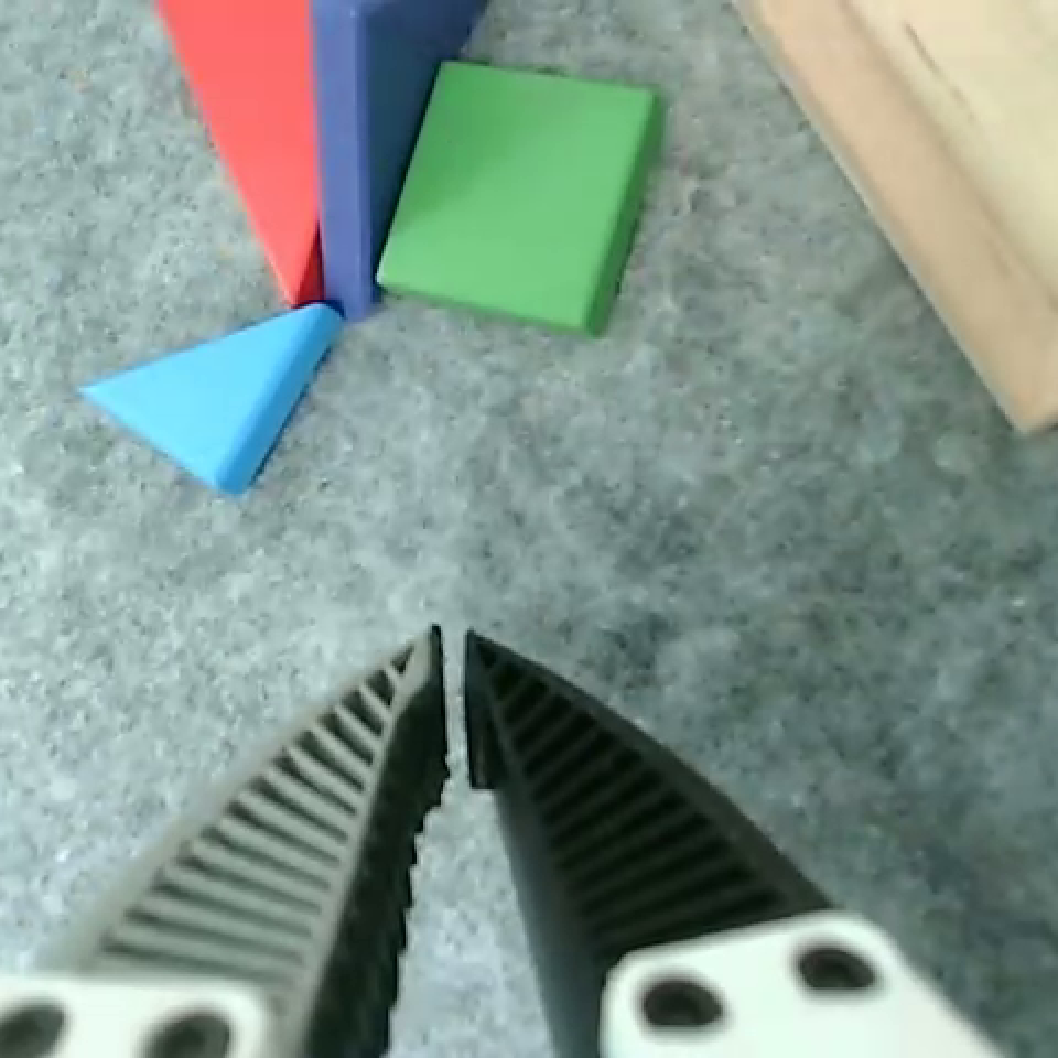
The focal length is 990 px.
(1) If rows were numbered upward starting from the bottom edge, which of the red triangle at 245,54 or the blue triangle at 217,402 would be in a lower-numbered row?
Solution: the blue triangle
(2) Which way should I push the green square at 525,181 to get it farther from the blue triangle at 217,402: left or right, from the camera's view?
Solution: right
(3) If this photo were printed and then turned round through a full circle, which side would the red triangle at 245,54 be on, right or left?
Solution: left
(4) If someone named the wrong side of the green square at 525,181 for the blue triangle at 217,402 from the camera's view, which side would the error say: right or left?
Solution: right
(5) Which side of the red triangle at 245,54 do I nudge, left or right, so it ends up closer to the middle of the image?
Solution: left
(6) With y measured upward from the image's bottom edge, is the y of the blue triangle at 217,402 greater than the y of the red triangle at 245,54?
Solution: no
